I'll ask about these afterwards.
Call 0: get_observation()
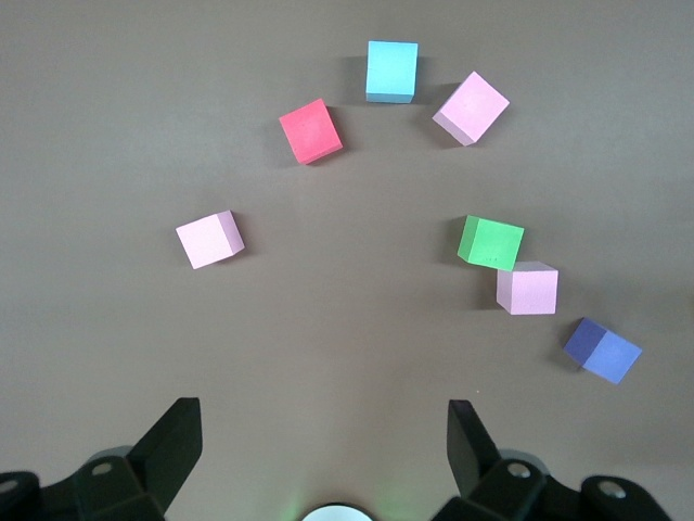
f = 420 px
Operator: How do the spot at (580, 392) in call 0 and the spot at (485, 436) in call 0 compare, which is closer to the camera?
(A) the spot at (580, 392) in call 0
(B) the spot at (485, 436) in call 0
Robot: (B) the spot at (485, 436) in call 0
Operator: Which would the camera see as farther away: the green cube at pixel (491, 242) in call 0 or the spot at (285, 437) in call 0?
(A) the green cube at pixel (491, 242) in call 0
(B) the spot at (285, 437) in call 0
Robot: (B) the spot at (285, 437) in call 0
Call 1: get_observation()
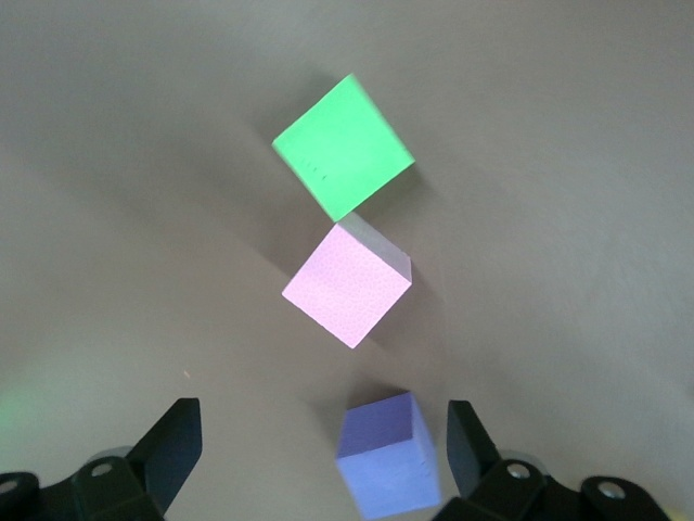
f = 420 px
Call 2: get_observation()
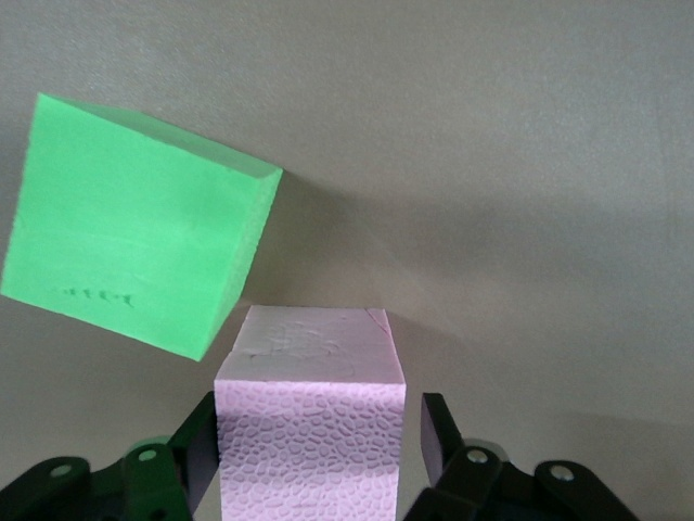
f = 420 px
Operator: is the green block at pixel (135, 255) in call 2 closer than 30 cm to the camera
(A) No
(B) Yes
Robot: (B) Yes
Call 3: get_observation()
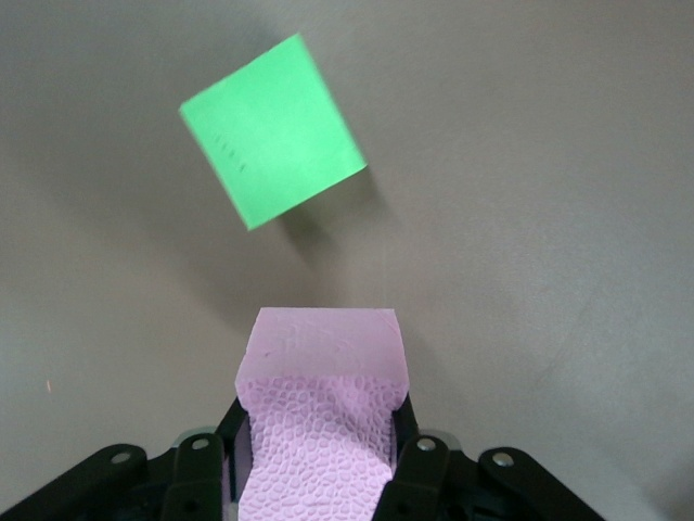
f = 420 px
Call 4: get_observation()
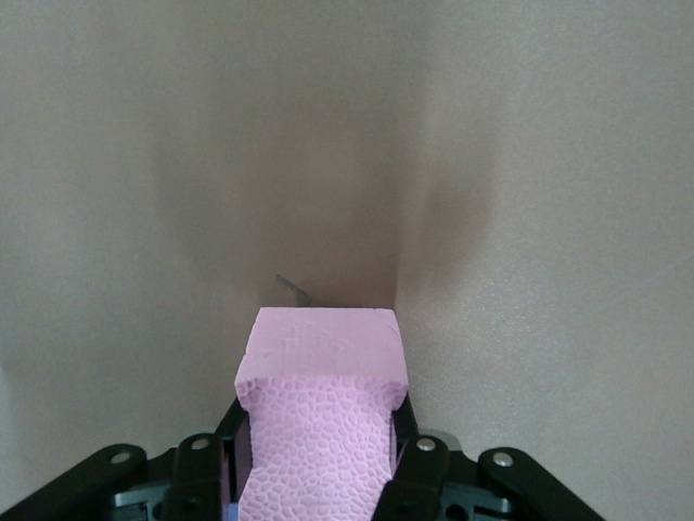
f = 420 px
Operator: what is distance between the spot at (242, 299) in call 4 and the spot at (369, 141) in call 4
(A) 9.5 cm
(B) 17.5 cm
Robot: (A) 9.5 cm
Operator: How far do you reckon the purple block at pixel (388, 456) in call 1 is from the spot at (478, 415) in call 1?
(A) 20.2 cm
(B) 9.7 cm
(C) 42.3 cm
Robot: (B) 9.7 cm
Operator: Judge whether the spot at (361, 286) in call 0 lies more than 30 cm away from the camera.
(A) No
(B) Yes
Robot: (B) Yes
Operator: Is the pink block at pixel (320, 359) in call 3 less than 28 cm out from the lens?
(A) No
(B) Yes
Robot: (B) Yes
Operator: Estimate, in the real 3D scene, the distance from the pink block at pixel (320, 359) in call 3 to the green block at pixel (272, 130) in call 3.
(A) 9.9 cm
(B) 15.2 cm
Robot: (A) 9.9 cm
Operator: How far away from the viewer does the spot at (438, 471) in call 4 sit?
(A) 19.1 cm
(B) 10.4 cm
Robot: (B) 10.4 cm
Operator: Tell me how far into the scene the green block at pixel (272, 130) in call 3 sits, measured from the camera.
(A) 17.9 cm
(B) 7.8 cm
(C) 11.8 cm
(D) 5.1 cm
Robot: (A) 17.9 cm
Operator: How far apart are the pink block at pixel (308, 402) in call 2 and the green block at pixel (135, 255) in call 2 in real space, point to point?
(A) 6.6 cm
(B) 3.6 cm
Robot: (A) 6.6 cm
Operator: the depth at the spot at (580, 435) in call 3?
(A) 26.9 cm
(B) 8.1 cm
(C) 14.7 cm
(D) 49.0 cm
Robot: (A) 26.9 cm
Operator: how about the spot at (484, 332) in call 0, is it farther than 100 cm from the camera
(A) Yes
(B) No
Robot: (B) No
